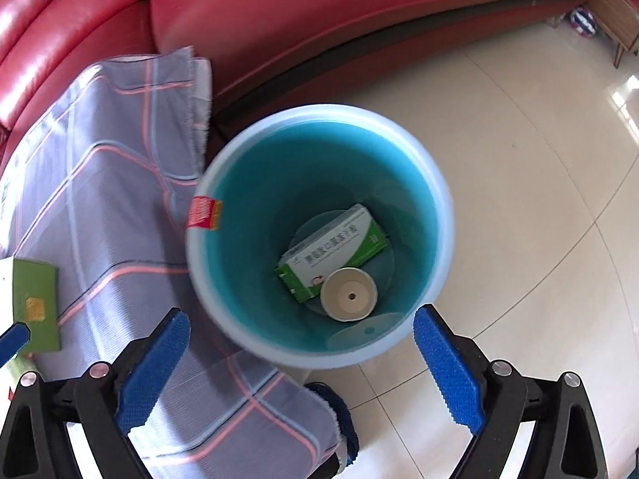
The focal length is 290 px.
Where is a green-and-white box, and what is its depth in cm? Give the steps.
Pixel: (348, 240)
Endpoints: (286, 285), (375, 222)
Size in the image = √((375 - 286)² + (285 - 222)²) = 109 px
Physical size ≈ 16.6 cm
Depth = focal length × physical size / size in the image = 290 × 16.6 / 109 = 44.2 cm
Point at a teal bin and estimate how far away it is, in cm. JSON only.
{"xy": [310, 162], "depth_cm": 33.4}
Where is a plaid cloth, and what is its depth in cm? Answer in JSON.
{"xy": [94, 194], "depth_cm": 23.5}
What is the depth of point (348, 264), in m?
0.434
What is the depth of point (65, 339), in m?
0.208
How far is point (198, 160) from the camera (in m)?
0.422
